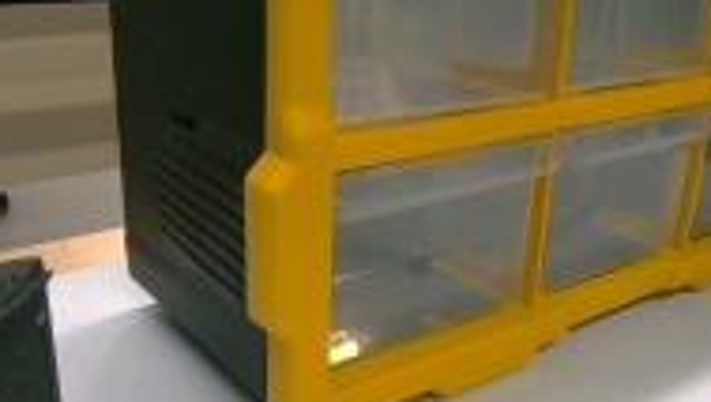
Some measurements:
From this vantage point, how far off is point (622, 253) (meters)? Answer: ~0.419 m
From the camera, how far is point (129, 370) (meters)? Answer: ~0.354 m
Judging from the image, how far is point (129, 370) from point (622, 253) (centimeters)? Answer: ~24.9 cm
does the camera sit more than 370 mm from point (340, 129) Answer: No
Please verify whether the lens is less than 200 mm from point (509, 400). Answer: No
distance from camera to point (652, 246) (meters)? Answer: ~0.433 m
